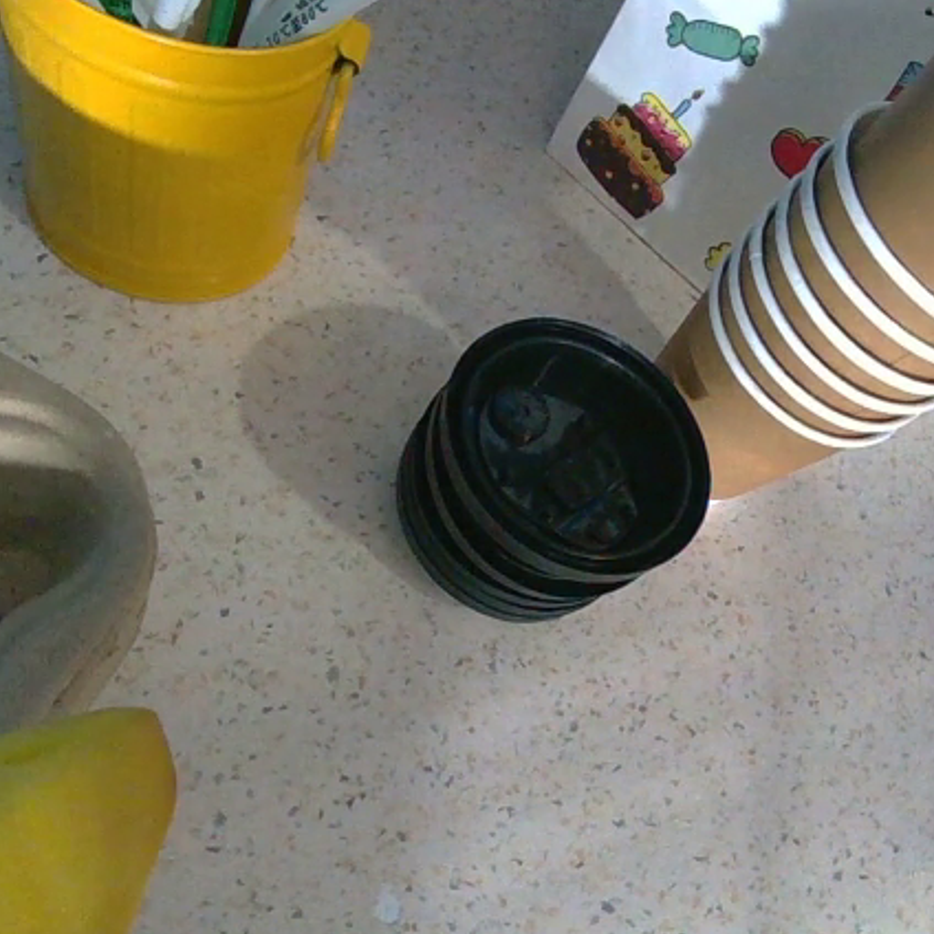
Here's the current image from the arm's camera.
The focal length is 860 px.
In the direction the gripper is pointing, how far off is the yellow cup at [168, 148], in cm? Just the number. 18.8
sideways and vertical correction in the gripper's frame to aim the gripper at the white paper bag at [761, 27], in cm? right by 6.3, up by 6.7
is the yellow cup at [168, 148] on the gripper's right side Nope.
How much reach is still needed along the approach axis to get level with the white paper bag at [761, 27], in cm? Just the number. 30.6
